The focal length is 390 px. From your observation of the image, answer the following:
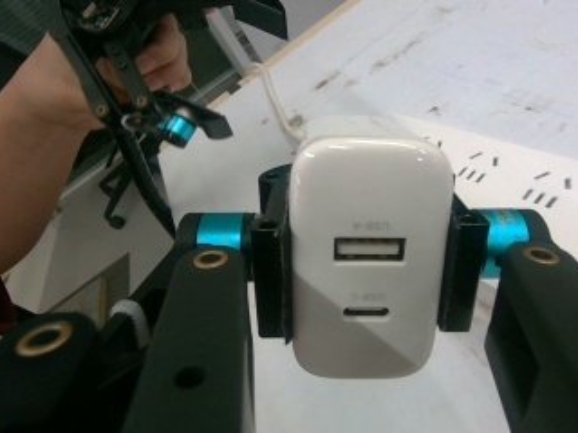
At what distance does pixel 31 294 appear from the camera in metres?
2.102

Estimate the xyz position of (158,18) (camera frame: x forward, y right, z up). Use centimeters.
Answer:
(25.5, -8.2, 12.6)

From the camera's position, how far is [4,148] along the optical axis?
323 millimetres

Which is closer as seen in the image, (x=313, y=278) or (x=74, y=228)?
(x=313, y=278)

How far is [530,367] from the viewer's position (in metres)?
0.064

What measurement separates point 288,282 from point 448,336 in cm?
15.0

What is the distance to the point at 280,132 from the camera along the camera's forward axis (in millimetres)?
435

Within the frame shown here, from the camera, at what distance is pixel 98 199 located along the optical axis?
8.049 feet

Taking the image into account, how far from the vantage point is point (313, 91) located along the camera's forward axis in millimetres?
458

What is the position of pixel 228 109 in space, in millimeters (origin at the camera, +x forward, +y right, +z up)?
(550, -82, 149)

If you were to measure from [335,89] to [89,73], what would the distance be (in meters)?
0.265

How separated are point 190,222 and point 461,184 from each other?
18.2 centimetres

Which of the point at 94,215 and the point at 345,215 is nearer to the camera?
the point at 345,215

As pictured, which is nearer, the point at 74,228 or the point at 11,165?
the point at 11,165

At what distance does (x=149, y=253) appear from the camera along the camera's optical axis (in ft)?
5.717

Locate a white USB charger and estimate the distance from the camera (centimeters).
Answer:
[363,262], 8.9 centimeters

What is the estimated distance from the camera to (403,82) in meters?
0.375

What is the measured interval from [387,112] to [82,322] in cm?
34.0
